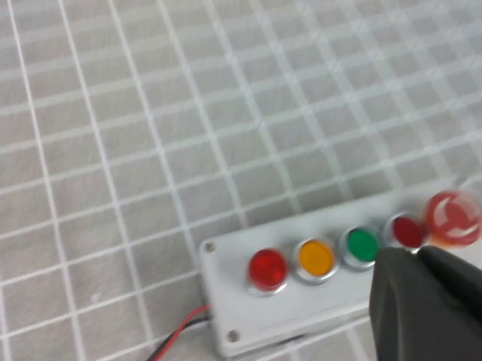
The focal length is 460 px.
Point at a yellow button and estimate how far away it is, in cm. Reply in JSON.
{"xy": [315, 255], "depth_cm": 33.0}
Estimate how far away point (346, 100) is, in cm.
45.0
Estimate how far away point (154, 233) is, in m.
0.383
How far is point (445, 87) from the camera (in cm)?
46.0
